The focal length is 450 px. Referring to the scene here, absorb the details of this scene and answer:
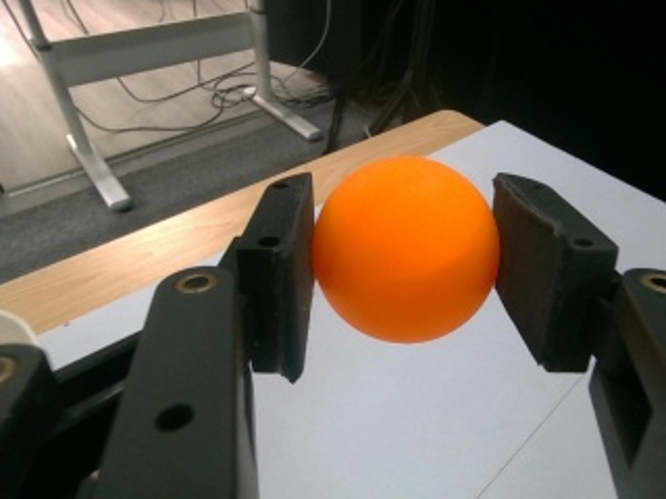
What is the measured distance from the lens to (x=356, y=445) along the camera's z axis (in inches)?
12.06

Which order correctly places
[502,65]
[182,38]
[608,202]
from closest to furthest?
[608,202], [502,65], [182,38]

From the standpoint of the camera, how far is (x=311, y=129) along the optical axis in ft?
6.338

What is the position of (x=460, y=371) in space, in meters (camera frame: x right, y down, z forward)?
(0.102, 0.097, 0.349)

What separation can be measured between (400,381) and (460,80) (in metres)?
1.513

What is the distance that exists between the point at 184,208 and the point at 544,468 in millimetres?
1476

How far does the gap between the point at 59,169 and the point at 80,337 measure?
163.0 centimetres

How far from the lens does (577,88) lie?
1.239 m

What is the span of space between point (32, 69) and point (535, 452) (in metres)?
2.826

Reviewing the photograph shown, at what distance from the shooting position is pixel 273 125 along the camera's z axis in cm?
203.6

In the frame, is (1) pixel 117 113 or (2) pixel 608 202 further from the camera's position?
(1) pixel 117 113

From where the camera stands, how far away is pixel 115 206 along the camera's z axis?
1.539 meters

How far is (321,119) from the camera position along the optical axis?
6.898ft

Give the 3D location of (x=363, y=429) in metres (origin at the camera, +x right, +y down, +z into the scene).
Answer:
(0.022, 0.126, 0.315)

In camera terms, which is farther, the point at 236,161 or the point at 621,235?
the point at 236,161

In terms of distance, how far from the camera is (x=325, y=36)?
189.9cm

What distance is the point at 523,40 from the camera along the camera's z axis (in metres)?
1.332
